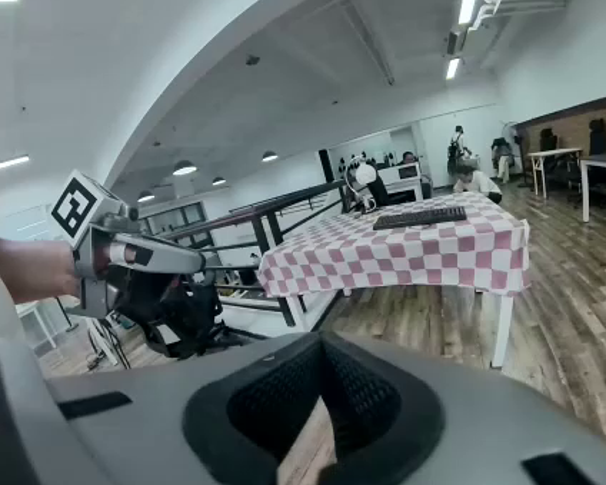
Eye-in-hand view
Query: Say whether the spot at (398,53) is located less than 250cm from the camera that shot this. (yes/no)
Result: No.
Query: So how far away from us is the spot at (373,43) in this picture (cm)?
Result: 311.6cm.
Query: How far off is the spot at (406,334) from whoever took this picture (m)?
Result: 1.325m.
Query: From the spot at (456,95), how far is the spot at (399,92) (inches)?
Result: 70.1in.
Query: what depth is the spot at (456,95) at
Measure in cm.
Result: 462.7cm.
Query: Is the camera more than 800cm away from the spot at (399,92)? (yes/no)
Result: No.
